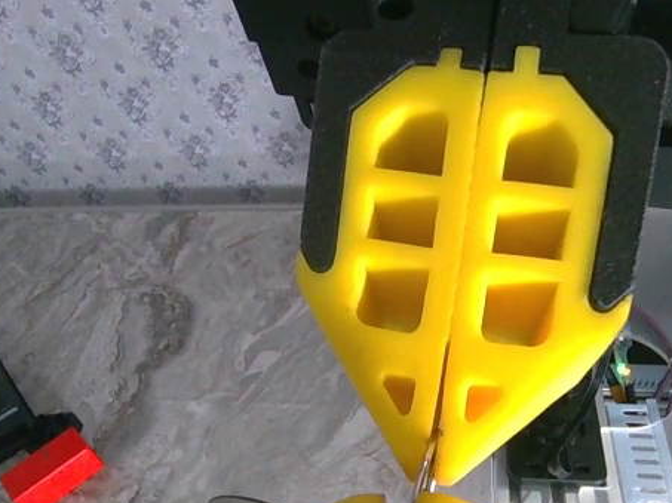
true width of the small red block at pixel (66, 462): 3.8 cm
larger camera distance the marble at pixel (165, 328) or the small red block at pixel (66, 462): the marble
